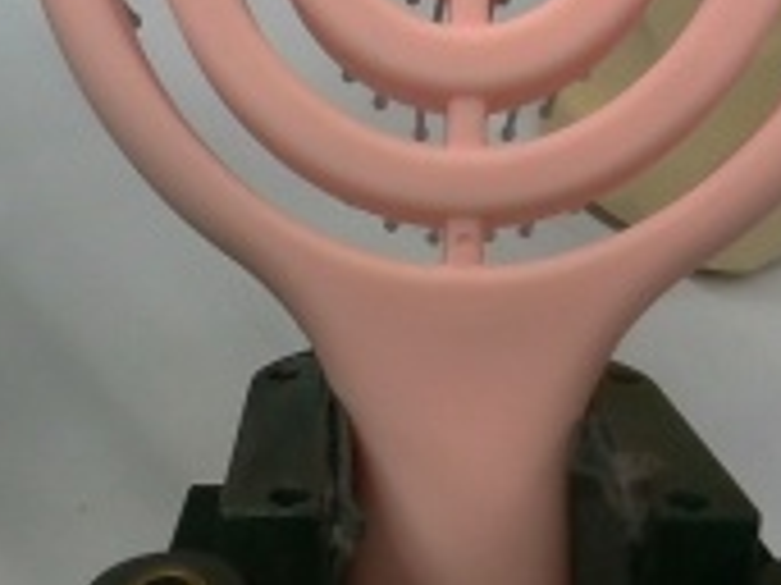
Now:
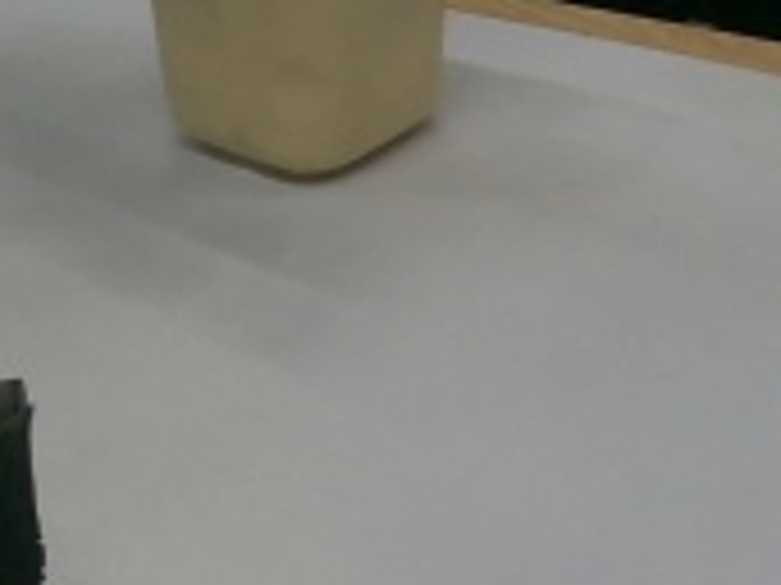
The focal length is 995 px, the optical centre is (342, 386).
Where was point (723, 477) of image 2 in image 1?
out of view
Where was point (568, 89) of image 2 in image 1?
out of view
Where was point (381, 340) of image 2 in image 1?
out of view
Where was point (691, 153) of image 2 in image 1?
out of view
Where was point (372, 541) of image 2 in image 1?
out of view
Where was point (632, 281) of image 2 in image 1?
out of view
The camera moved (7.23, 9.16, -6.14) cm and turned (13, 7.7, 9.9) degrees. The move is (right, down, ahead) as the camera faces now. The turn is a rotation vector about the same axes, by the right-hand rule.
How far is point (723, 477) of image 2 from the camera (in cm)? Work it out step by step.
Same point in image 1: out of view, so can't triangulate
Depth ≈ 22.5 cm
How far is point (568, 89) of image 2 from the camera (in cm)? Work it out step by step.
Same point in image 1: out of view, so can't triangulate
Depth ≈ 40.1 cm
